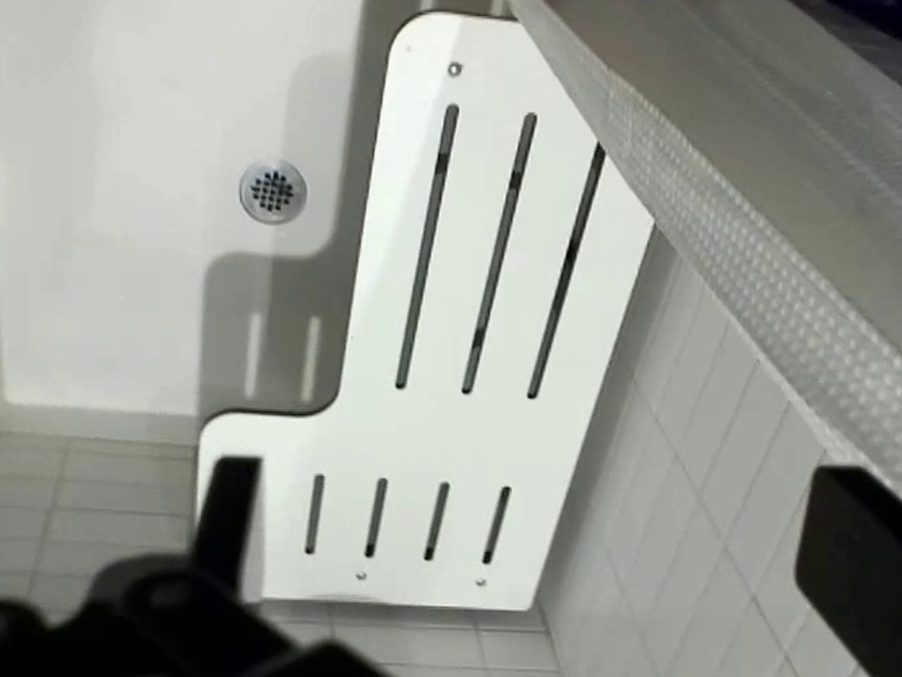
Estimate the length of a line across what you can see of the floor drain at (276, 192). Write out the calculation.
True size ≈ 10.5 cm
Opposite edges: (239, 192), (305, 192)
Size in pixels = 305 - 239 = 66 px
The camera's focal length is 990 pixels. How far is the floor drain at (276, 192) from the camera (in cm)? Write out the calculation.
Distance from the camera = focal length * true size / size in pixels = 990 * 10.5 / 66 = 157.5 cm
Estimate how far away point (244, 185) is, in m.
1.571
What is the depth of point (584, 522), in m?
1.529
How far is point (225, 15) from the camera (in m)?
1.438
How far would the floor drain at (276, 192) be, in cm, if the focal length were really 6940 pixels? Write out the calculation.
Distance from the camera = focal length * true size / size in pixels = 6940 * 10.5 / 66 = 1104.1 cm
